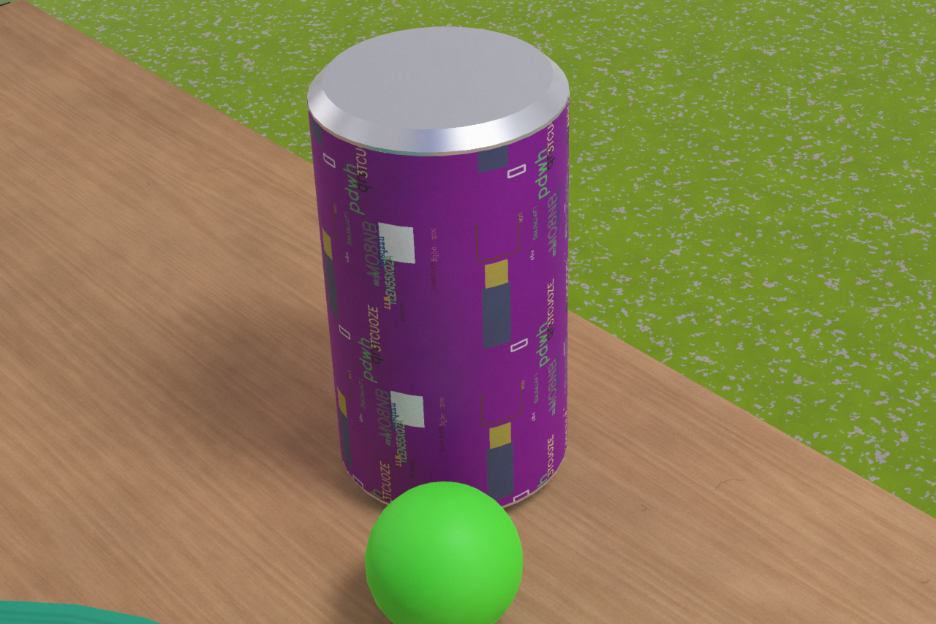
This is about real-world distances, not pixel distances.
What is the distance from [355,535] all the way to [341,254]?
0.275ft

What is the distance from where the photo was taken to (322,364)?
50.7 centimetres

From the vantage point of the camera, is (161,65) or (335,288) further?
(161,65)

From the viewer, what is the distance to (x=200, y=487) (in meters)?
0.459

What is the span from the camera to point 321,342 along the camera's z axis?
0.517m

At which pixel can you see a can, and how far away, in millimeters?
(445,259), 392 millimeters

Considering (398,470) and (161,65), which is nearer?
(398,470)

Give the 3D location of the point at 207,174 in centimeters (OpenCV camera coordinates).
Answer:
(-10.0, -5.3, 61.1)

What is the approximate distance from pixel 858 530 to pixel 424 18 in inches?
93.47

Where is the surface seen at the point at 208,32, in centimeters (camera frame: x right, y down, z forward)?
(-44.2, -47.5, 271.5)

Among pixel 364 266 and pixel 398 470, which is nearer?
pixel 364 266

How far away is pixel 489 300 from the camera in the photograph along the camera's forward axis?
0.402 m

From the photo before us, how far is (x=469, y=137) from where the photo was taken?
377 mm

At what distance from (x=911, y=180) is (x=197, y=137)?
1.760m

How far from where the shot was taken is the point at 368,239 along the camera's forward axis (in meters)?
0.395

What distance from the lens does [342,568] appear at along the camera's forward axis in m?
0.430

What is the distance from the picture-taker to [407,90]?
39.3 cm

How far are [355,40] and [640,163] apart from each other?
62.4cm
